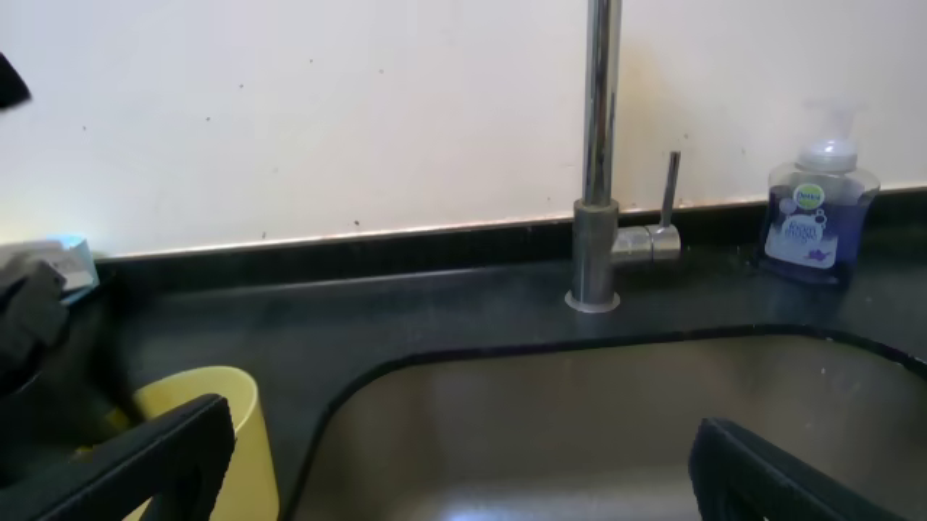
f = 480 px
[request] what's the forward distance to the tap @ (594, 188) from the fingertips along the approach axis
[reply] 0.298 m
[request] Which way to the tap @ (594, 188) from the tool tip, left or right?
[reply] right
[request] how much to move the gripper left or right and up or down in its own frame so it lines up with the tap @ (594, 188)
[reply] 0.101 m to the right, 0.051 m down
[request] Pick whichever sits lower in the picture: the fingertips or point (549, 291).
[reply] the fingertips
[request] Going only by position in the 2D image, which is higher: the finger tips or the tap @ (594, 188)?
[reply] the tap @ (594, 188)
